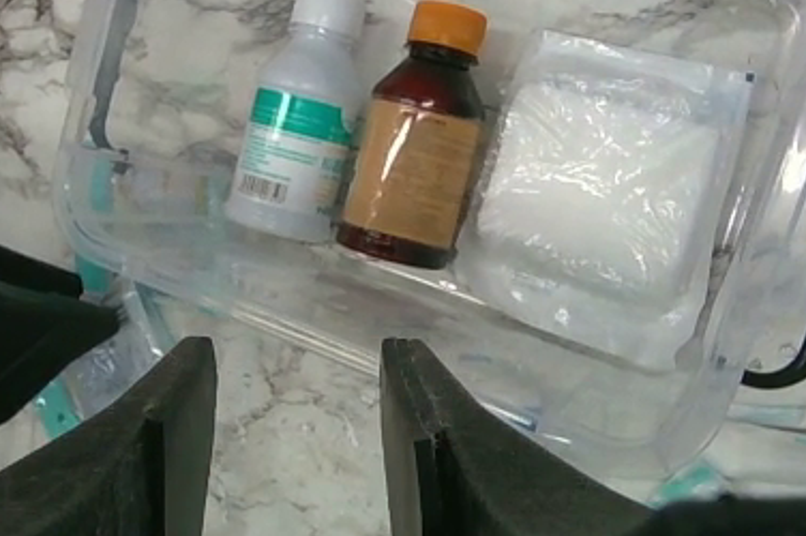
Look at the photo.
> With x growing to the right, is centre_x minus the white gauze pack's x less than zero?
yes
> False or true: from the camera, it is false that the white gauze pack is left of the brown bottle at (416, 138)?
true
